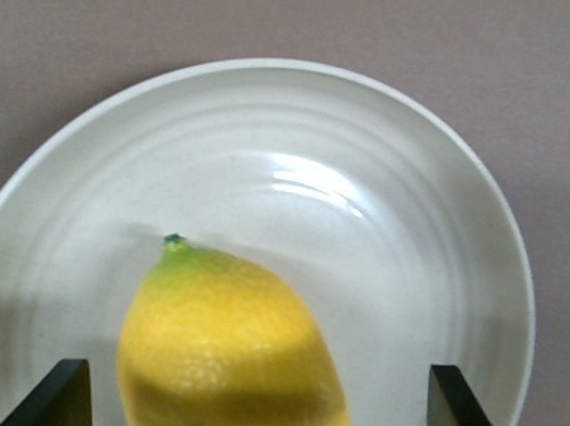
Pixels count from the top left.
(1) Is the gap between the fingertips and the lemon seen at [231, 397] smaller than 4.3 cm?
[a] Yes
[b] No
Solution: [a] Yes
